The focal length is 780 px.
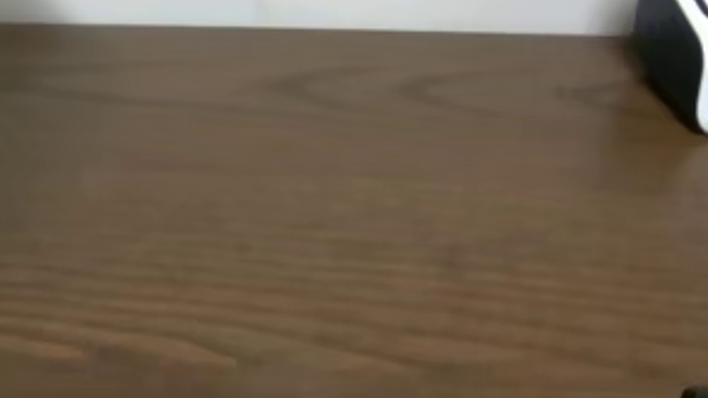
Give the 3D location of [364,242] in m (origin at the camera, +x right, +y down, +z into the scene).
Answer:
(0.004, 0.021, 0.391)

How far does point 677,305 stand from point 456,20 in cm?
30.7

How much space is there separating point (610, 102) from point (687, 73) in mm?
51

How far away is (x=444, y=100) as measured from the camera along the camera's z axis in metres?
0.52

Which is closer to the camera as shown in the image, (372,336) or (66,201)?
(372,336)

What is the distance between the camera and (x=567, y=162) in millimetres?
462

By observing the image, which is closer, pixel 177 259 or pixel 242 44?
pixel 177 259

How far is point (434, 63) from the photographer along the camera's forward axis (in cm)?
56.2

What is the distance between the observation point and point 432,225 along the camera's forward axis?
1.330 feet

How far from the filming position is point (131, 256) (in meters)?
0.37

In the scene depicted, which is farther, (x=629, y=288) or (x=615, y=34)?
(x=615, y=34)

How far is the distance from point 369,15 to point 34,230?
1.044 ft

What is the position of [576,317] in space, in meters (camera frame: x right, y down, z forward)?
(0.097, 0.051, 0.356)

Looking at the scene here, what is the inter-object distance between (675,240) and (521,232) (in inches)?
2.98

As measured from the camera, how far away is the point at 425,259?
38.3 cm

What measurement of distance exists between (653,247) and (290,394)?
0.658ft

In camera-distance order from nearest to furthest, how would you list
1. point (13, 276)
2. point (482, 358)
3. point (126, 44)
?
point (482, 358), point (13, 276), point (126, 44)

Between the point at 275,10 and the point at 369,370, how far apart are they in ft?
1.16

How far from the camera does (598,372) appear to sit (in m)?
0.33

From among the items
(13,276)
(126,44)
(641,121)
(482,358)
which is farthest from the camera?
(126,44)

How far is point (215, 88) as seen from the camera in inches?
20.38

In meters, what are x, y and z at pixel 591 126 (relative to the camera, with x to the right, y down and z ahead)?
(0.146, -0.045, 0.498)

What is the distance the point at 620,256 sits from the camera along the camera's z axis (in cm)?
39.3
